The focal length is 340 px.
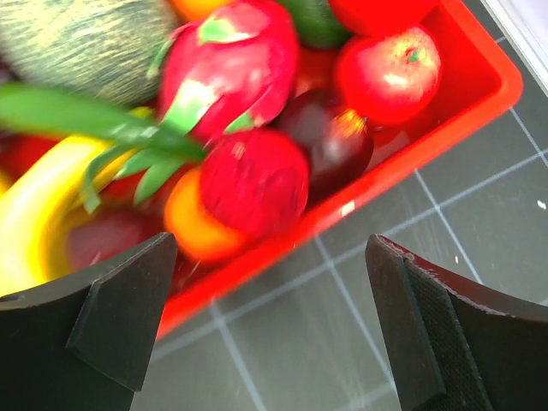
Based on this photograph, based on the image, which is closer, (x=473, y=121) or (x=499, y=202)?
(x=473, y=121)

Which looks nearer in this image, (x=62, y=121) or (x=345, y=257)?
(x=62, y=121)

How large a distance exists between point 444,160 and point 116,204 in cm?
27.0

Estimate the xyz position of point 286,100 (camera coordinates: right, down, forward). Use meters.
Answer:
(0.008, -0.071, 0.228)

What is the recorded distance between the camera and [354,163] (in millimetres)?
226

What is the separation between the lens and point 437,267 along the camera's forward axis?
105 mm

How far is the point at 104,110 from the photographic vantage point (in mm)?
208

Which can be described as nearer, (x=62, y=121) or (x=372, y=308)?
(x=62, y=121)

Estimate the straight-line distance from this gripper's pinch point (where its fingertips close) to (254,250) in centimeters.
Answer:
6.4

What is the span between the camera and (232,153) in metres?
0.183

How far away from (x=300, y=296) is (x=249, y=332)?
5.1 cm

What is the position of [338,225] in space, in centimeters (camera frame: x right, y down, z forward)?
(5.4, 1.8, 28.8)

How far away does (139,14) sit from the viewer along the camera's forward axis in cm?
20.0

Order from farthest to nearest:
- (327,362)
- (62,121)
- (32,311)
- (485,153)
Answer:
(485,153)
(327,362)
(62,121)
(32,311)

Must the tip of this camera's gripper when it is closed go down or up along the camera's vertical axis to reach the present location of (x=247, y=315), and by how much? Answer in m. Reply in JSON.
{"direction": "down", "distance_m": 0.074}

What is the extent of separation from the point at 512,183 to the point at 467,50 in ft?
0.429

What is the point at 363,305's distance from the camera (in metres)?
0.278

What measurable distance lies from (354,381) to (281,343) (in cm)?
6.6

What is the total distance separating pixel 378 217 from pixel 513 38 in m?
0.212

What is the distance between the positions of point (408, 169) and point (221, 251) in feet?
0.446

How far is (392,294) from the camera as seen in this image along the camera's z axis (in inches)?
4.67

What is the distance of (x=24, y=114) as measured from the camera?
21.3cm

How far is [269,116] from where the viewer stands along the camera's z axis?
21.9cm

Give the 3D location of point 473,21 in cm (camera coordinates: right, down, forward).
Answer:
(13.3, -12.3, 22.3)

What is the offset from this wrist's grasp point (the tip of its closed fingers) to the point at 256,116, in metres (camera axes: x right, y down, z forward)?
(-0.009, -0.075, 0.066)

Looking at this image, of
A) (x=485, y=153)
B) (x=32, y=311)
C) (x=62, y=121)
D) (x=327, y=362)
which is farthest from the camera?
(x=485, y=153)

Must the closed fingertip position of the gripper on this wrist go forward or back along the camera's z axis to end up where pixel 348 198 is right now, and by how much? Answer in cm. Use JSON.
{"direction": "forward", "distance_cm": 6.5}
